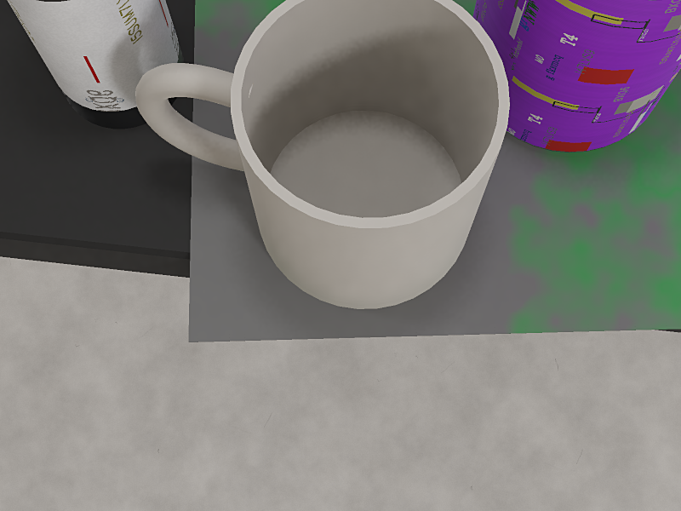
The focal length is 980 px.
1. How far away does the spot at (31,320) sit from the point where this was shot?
119.5 centimeters
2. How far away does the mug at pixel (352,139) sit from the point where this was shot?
35.9 centimeters
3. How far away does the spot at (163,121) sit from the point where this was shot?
31.7 centimeters
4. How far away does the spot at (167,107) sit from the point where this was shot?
31.4 centimeters
